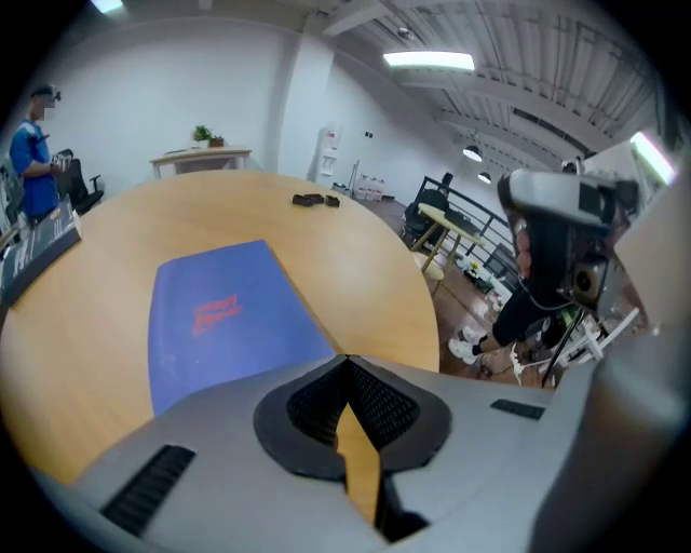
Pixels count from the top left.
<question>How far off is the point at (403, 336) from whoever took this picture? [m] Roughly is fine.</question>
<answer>The distance from the camera to the point at (403, 336) is 0.17 meters.</answer>
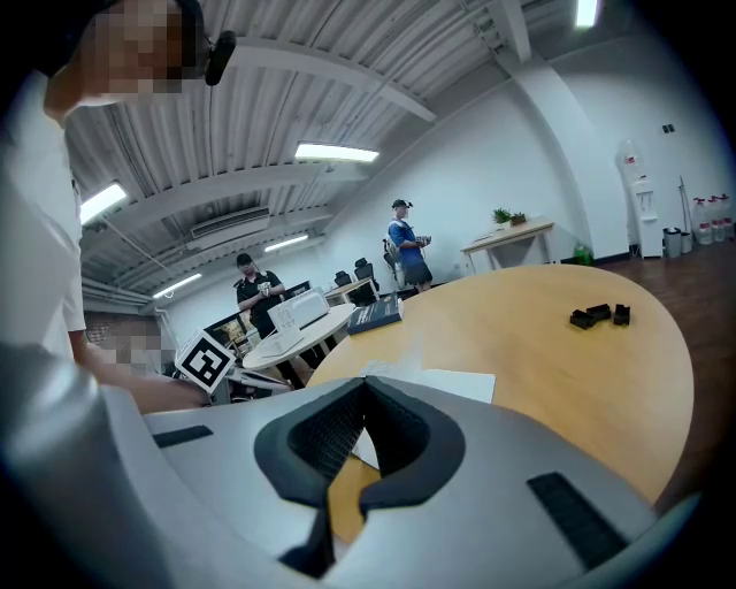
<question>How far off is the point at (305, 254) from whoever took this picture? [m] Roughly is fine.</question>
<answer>The distance from the camera to the point at (305, 254) is 5.06 meters.</answer>
